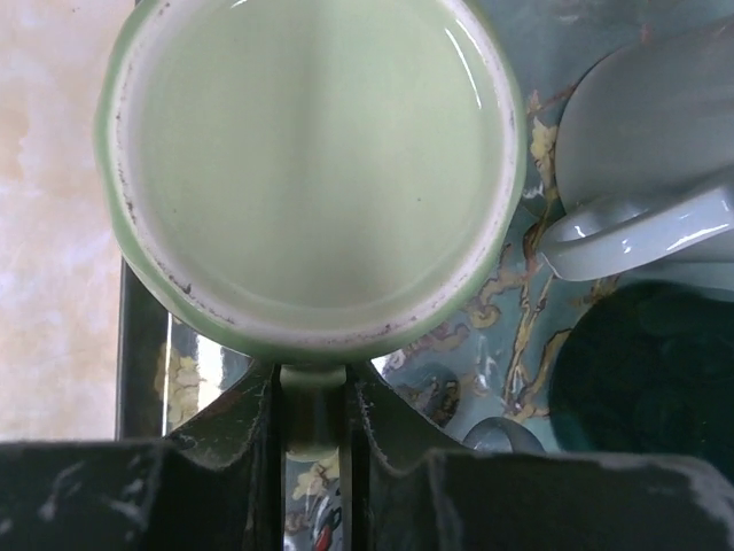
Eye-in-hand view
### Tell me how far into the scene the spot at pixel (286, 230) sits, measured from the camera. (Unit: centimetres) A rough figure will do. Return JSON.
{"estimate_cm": 9}

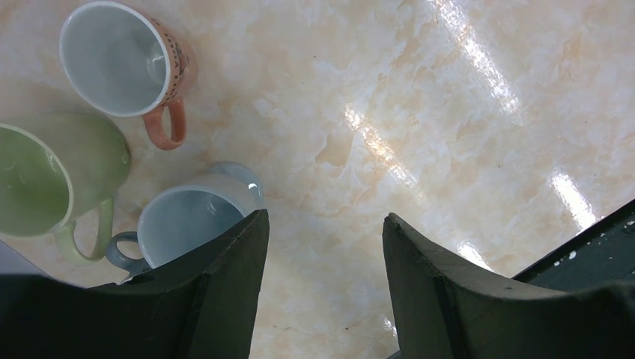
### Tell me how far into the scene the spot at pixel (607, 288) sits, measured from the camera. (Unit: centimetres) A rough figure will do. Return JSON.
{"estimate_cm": 4}

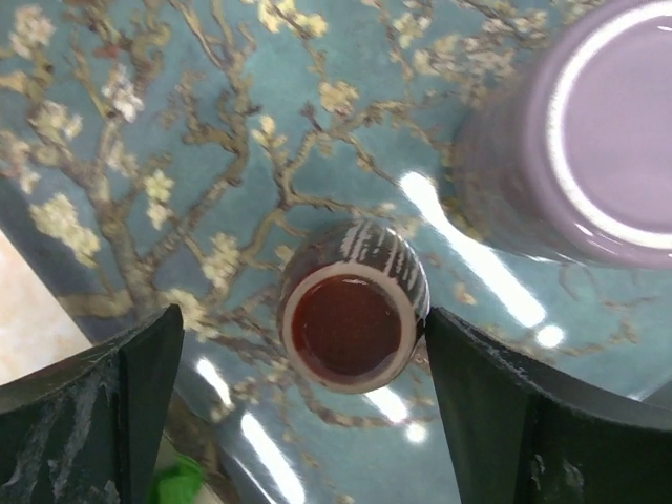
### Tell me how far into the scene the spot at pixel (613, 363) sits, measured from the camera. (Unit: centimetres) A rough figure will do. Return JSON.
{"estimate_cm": 22}

